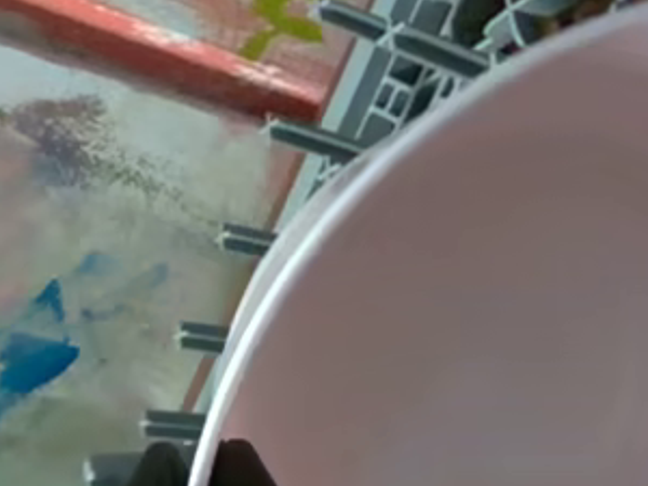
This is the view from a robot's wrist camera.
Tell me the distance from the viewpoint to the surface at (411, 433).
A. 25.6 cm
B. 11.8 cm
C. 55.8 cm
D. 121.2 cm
B.
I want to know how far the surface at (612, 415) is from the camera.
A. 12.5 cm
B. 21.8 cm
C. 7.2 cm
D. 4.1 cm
A.
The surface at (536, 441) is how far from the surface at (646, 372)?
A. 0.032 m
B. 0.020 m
B.
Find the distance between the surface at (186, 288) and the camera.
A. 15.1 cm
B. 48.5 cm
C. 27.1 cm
B.
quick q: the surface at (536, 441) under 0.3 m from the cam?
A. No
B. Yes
B.
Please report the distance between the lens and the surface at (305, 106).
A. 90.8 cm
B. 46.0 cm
B.
